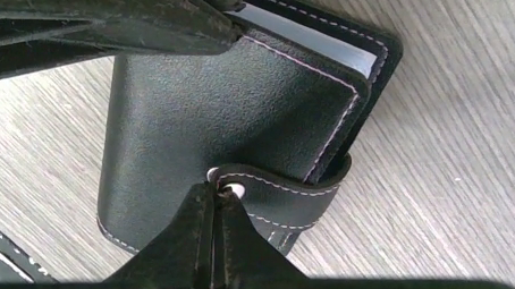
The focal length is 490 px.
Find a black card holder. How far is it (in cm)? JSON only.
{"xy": [244, 118], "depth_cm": 13.8}
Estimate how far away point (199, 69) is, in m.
0.136
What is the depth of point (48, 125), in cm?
19.8
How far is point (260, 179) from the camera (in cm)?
14.2
